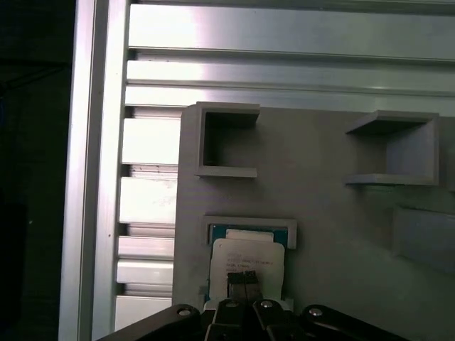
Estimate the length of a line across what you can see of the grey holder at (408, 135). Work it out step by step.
Physical size ≈ 3.8 cm
Opposite edges: (391, 184), (392, 111)
Size in the image = √((392 - 391)² + (184 - 111)²) = 73 px
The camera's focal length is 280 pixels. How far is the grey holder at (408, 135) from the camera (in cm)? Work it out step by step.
Depth = focal length · physical size / size in the image = 280 · 3.8 / 73 = 14.6 cm
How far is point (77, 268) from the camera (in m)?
0.188
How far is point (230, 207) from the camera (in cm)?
18.3
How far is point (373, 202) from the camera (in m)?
0.183
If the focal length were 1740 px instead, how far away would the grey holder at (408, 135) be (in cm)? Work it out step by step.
Depth = focal length · physical size / size in the image = 1740 · 3.8 / 73 = 90.6 cm
